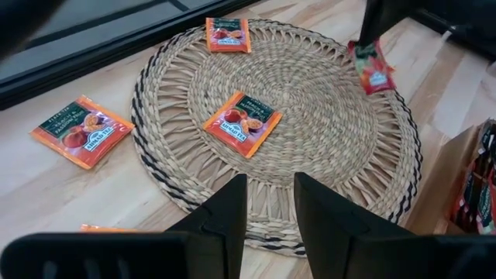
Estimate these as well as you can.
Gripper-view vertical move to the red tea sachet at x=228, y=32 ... Up
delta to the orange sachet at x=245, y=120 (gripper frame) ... Left: 16 mm, then down: 22 mm, then forward: 188 mm
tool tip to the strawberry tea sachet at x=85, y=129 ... 235 mm
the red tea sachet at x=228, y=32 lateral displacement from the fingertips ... Left: 44 mm
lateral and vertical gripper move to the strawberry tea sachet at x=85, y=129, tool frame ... Left: 180 mm, then down: 20 mm
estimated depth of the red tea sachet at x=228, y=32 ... 384 mm
